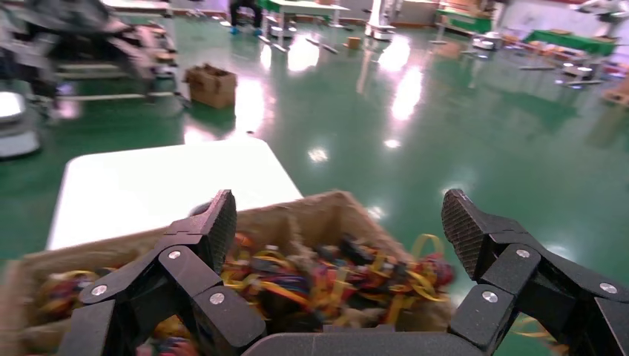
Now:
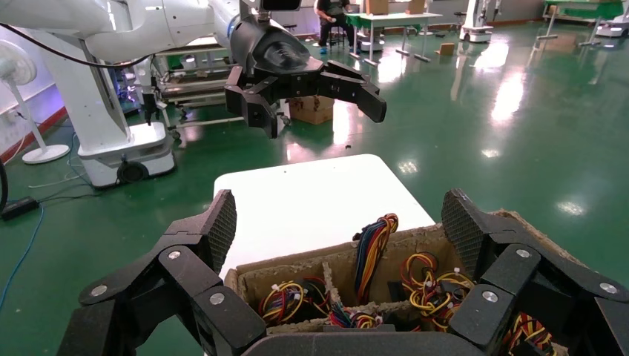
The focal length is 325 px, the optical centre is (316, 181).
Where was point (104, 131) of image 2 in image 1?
out of view
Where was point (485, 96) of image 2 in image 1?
[386, 91]
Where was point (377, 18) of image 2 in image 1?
[288, 3]
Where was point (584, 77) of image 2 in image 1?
[464, 81]
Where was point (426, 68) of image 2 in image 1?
[334, 59]
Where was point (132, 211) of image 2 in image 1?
out of view
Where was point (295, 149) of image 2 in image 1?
[192, 132]
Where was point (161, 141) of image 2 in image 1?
[16, 116]
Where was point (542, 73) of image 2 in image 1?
[433, 75]
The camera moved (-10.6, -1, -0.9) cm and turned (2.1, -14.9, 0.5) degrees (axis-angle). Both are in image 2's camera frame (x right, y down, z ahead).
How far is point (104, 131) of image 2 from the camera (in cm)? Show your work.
In image 1: out of view, so can't triangulate
Depth by eye ≈ 212.9 cm
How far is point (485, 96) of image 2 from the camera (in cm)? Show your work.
In image 1: (386, 91)
Lens distortion: small
Without the rotation = (386, 91) rotated by (-2.1, 14.9, -0.5) degrees = (480, 95)
Disparity in x = 480 - 485 = -5 px, too small to triangulate
Depth by eye ≈ 372.6 cm
